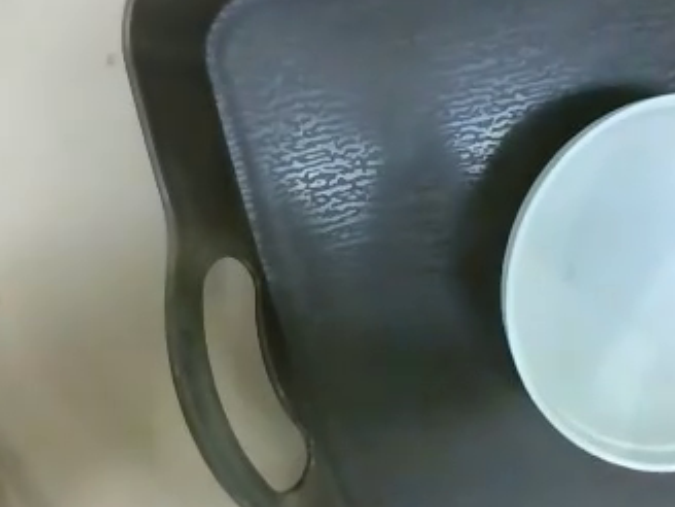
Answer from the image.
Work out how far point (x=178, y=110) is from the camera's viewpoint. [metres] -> 0.233
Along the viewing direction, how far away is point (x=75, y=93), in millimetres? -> 250
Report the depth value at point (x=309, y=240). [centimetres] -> 25.3
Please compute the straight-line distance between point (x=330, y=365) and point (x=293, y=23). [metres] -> 0.118
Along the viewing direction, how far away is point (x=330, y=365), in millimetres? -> 261
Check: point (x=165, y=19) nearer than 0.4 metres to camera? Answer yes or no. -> yes
